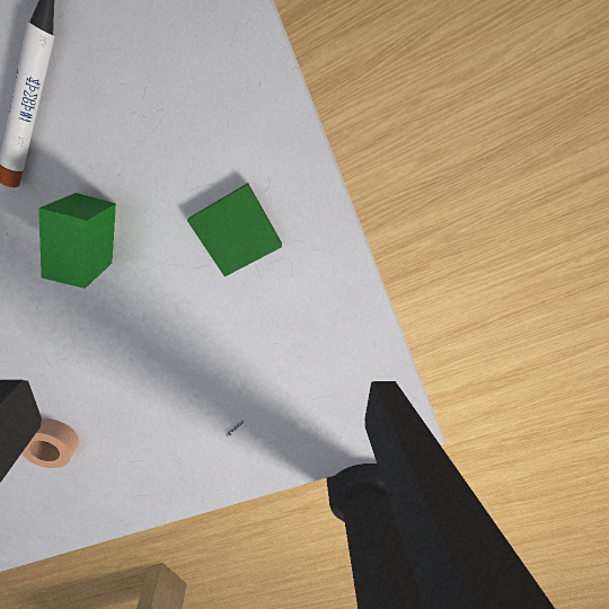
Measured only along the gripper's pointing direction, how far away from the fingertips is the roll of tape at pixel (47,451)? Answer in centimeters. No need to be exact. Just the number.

21

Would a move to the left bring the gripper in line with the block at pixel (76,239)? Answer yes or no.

yes

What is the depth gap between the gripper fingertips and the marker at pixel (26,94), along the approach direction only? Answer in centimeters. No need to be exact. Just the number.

19

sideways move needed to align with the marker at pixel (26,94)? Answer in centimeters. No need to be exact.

13 left

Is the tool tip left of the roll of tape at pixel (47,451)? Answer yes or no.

no

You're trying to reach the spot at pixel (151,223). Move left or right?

left

